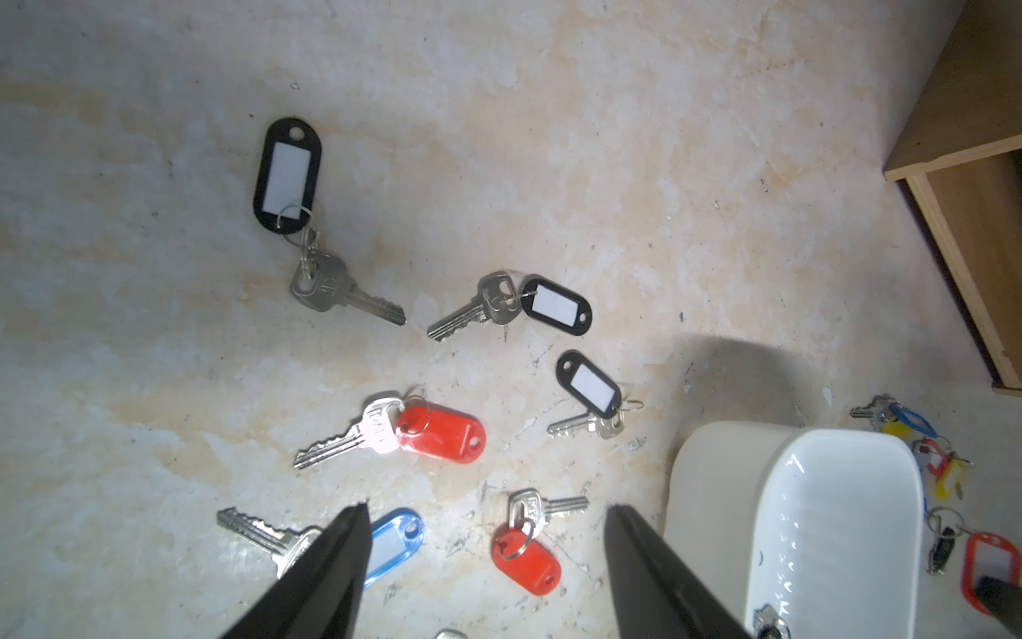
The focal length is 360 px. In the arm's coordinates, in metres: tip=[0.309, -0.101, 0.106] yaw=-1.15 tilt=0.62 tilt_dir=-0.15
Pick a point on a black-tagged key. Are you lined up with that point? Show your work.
Black-tagged key: at (583, 380)
Spot straight below the gripper: (434, 435)
Error right in the picture ~ 0.087 m
Error up in the picture ~ 0.021 m
Picture right, in the arm's axes = (cos(yaw), sin(yaw)) = (cos(-1.15), sin(-1.15)) = (0.408, -0.913)
Picture up, in the arm's axes = (-sin(yaw), cos(yaw)) = (0.913, 0.408)
Move = error right * picture right + error up * picture up = 0.087 * (0.408, -0.913) + 0.021 * (0.913, 0.408) = (0.055, -0.071) m
Goal = tip + move = (0.309, -0.101) + (0.055, -0.071) = (0.364, -0.172) m
Distance to move = sqrt(0.055**2 + (-0.071)**2) = 0.090 m
Lined up (within 0.02 m)? 0.090 >= 0.02, so no
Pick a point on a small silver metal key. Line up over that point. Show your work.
Small silver metal key: at (328, 289)
Spot straight below the gripper: (434, 435)
Error right in the picture ~ -0.049 m
Error up in the picture ~ 0.066 m
Picture right, in the arm's axes = (cos(yaw), sin(yaw)) = (cos(-1.15), sin(-1.15)) = (0.408, -0.913)
Picture up, in the arm's axes = (-sin(yaw), cos(yaw)) = (0.913, 0.408)
Move = error right * picture right + error up * picture up = -0.049 * (0.408, -0.913) + 0.066 * (0.913, 0.408) = (0.040, 0.072) m
Goal = tip + move = (0.309, -0.101) + (0.040, 0.072) = (0.349, -0.029) m
Distance to move = sqrt(0.040**2 + 0.072**2) = 0.082 m
Lined up already (within 0.02 m)? 0.082 >= 0.02, so no
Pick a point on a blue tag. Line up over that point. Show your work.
Blue tag: at (399, 531)
Spot straight below the gripper: (434, 435)
Error right in the picture ~ -0.016 m
Error up in the picture ~ -0.043 m
Picture right, in the arm's axes = (cos(yaw), sin(yaw)) = (cos(-1.15), sin(-1.15)) = (0.408, -0.913)
Picture up, in the arm's axes = (-sin(yaw), cos(yaw)) = (0.913, 0.408)
Move = error right * picture right + error up * picture up = -0.016 * (0.408, -0.913) + (-0.043) * (0.913, 0.408) = (-0.046, -0.003) m
Goal = tip + move = (0.309, -0.101) + (-0.046, -0.003) = (0.263, -0.104) m
Distance to move = sqrt((-0.046)**2 + (-0.003)**2) = 0.046 m
Lined up already (within 0.02 m)? 0.046 >= 0.02, so no
